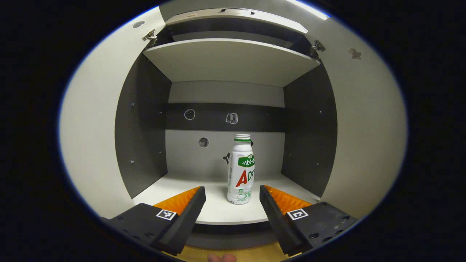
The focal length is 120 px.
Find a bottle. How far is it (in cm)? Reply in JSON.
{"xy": [240, 171], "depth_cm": 24.5}
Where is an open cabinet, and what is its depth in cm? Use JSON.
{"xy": [145, 120], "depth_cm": 27.0}
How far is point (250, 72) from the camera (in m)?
0.36
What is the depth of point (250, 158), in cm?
25.0
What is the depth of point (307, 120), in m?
0.32
